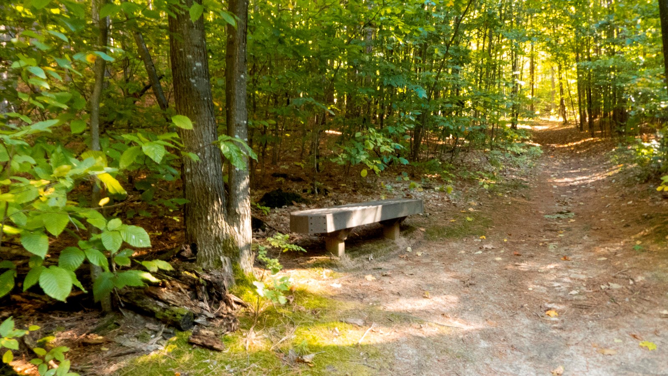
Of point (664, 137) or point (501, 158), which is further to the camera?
point (501, 158)

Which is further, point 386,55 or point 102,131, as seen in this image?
point 386,55

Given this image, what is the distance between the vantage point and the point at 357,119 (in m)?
7.98

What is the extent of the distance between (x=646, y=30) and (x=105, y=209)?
11342mm

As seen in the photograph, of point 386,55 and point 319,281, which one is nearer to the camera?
point 319,281

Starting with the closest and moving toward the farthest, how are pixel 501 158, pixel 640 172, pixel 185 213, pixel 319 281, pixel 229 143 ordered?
pixel 229 143, pixel 185 213, pixel 319 281, pixel 640 172, pixel 501 158

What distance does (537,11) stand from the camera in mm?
13734

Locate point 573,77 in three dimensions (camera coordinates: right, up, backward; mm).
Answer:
(11126, 5140, -17938)

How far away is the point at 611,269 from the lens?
4562 millimetres

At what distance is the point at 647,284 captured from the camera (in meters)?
4.04

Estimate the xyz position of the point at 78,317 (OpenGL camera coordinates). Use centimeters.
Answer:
(-192, -97, -289)

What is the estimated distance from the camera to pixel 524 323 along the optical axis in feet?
12.3

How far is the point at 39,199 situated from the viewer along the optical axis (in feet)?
5.40

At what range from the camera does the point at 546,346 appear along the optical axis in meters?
3.32

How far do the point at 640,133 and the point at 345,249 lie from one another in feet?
35.8

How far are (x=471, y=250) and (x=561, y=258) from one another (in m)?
1.19

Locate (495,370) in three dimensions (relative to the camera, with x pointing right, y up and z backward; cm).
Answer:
(127, -144, -304)

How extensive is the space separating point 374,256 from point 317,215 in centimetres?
137

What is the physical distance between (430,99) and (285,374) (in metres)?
7.24

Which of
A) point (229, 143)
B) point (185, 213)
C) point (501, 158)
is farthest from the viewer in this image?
point (501, 158)

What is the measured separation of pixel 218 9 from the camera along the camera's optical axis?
9.17 feet

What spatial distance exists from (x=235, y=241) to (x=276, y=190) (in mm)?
3445

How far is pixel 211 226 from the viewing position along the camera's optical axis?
3658mm
